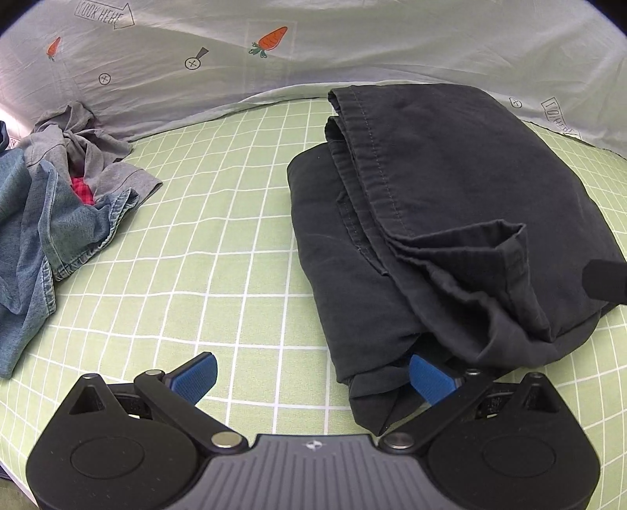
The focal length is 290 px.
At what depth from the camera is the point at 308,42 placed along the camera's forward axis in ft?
1.140

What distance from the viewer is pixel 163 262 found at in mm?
288

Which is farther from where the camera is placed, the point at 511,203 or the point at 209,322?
the point at 209,322

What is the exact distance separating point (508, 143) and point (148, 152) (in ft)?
1.730

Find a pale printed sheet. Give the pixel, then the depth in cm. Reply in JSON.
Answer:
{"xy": [353, 47], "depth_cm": 35.4}

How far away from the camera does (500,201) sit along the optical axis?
18.6 cm

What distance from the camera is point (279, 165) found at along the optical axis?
343 mm

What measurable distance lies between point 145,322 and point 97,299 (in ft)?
0.300

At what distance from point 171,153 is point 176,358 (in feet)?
1.134

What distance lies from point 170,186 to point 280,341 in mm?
277

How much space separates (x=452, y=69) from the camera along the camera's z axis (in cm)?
35.8

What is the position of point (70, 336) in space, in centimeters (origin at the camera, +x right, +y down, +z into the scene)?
(-28.5, 5.8, 25.4)

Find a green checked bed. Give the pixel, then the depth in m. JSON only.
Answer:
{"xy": [243, 243], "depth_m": 0.287}

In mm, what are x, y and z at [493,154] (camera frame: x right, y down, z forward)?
(151, -111, 193)

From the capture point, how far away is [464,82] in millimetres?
371

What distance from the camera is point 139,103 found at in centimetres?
40.2

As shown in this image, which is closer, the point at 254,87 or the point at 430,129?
the point at 430,129

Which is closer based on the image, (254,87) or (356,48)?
(356,48)

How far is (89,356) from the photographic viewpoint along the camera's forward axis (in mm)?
239
